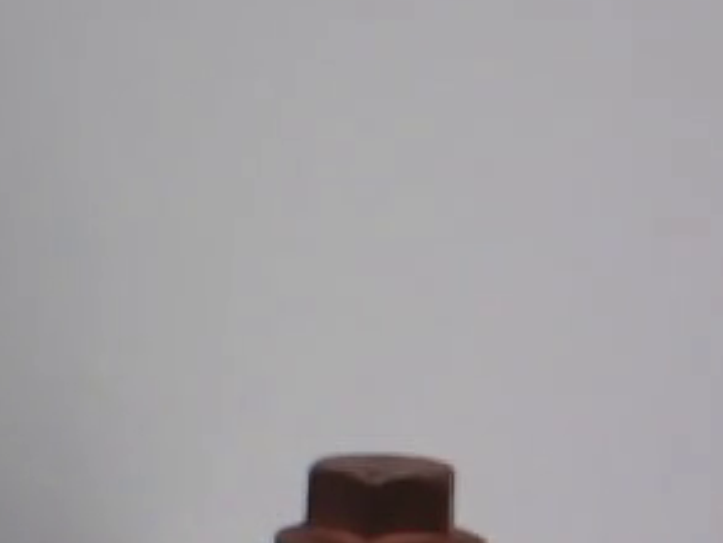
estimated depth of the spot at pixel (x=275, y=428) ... 80.1 cm.
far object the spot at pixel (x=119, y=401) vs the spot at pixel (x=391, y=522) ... The spot at pixel (x=119, y=401).
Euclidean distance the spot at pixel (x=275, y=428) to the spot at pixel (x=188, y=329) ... 9.3 cm.
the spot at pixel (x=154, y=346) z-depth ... 84.4 cm.
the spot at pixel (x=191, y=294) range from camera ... 82.9 cm.
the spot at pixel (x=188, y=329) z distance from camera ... 83.1 cm.
